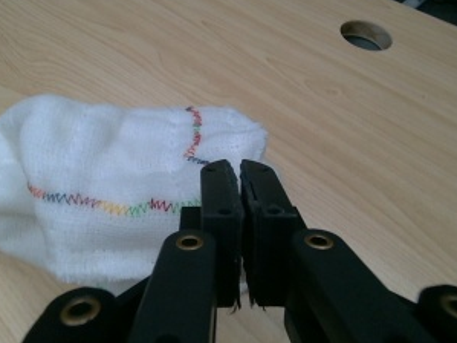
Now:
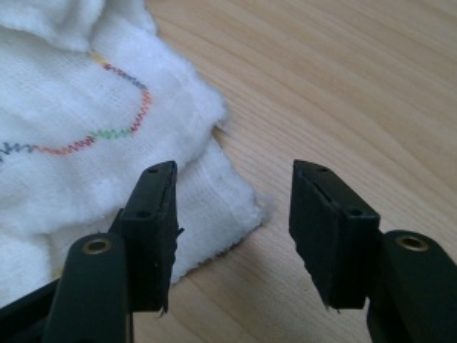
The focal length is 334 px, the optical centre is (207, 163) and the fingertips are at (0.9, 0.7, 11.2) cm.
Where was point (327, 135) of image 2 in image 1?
[347, 201]
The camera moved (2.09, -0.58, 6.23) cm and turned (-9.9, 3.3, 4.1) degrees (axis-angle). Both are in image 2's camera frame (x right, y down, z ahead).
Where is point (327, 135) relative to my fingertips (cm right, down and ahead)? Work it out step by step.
In image 1: (347, 201)
Lens distortion: small
Corrected for the turn = (347, 201) rotated by (9.9, -3.3, -4.1) degrees = (325, 134)
Shift in x = 325 − 327 = -2 px, too small to triangulate
Depth ≈ 15.4 cm
Right of the camera = (x − centre x) × depth / focal length = (327 − 207) × 15.4 / 334 = 5.5 cm
Down from the camera = (y − centre y) × depth / focal length = (135 − 163) × 15.4 / 334 = -1.3 cm
From the fingertips = (right, down, depth) − fingertips = (5.5, -1.3, 15.4) − (0.9, 0.7, 11.2) = (4.6, -2.0, 4.2) cm
Between the fingers? no
